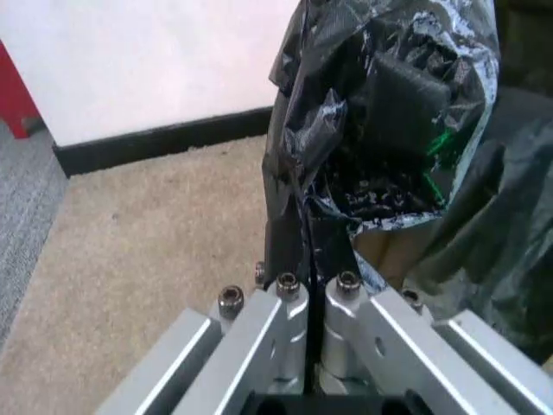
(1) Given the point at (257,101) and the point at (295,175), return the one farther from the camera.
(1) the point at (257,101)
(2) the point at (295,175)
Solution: 1
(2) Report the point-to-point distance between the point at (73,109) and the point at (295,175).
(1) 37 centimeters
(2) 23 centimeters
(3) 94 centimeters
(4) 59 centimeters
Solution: 4
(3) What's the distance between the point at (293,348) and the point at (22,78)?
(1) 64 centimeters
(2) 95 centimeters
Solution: 1
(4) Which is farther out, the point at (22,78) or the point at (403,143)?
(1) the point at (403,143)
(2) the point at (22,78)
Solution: 2
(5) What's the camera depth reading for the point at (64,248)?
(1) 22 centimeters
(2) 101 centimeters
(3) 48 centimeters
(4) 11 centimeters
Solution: 3
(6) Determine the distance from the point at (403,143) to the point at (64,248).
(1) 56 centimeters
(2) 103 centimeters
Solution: 1
